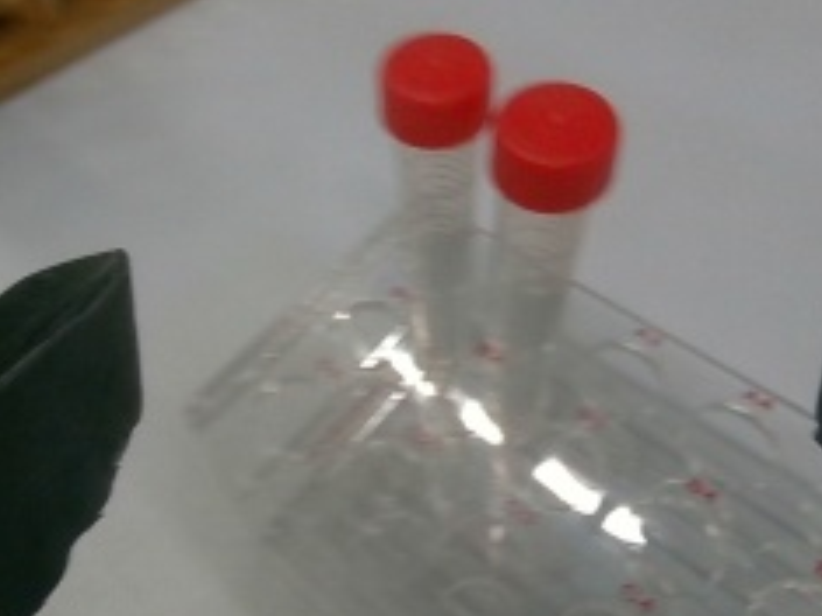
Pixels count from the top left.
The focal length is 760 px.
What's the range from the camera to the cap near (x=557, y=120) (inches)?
5 inches

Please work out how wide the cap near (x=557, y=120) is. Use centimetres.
2 centimetres

